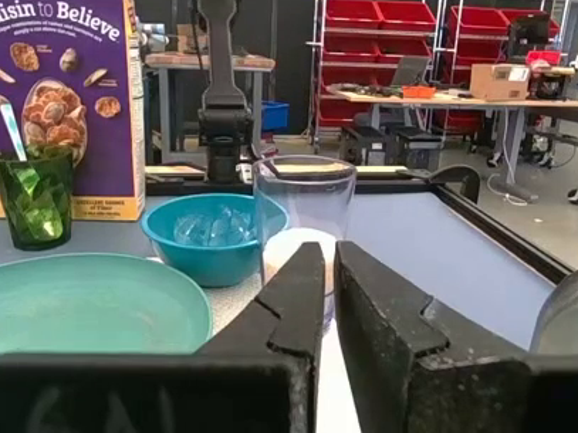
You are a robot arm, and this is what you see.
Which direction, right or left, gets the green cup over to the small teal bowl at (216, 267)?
Right
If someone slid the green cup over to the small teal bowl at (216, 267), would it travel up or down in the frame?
Down
